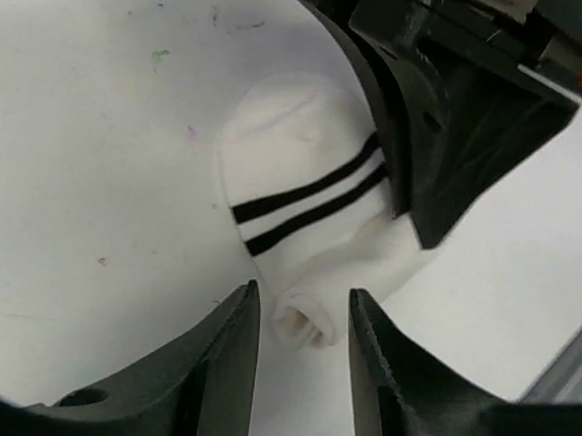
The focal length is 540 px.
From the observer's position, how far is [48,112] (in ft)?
0.605

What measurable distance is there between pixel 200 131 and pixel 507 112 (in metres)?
0.112

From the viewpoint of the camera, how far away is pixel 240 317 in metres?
0.123

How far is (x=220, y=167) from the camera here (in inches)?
8.24

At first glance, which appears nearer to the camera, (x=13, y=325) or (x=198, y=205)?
(x=13, y=325)

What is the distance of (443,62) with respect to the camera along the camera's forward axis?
14.9 centimetres

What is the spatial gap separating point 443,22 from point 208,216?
0.363ft

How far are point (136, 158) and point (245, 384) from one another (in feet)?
0.322

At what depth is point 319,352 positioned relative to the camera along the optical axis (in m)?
0.214

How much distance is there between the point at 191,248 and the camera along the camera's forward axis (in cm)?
19.8

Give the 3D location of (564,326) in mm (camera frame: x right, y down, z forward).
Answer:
(152, 60, 288)

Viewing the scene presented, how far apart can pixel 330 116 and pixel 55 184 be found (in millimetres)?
112

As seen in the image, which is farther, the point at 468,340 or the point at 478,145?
the point at 468,340

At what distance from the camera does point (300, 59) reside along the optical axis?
23.6 cm

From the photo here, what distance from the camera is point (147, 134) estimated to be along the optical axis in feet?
0.651

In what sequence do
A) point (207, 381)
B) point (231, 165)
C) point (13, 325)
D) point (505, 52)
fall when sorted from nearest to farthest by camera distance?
point (207, 381)
point (505, 52)
point (13, 325)
point (231, 165)

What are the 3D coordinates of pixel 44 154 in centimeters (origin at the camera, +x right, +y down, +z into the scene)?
(-8.0, -2.1, 18.1)

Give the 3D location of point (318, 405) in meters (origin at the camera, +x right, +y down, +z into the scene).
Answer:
(0.011, 0.074, 0.209)

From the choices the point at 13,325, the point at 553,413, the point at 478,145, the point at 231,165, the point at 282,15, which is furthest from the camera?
the point at 282,15

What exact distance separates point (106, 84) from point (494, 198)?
0.195m

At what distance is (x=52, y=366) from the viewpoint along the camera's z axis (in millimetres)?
170

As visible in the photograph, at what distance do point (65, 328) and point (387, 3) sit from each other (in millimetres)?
136

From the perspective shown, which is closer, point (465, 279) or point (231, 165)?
point (231, 165)
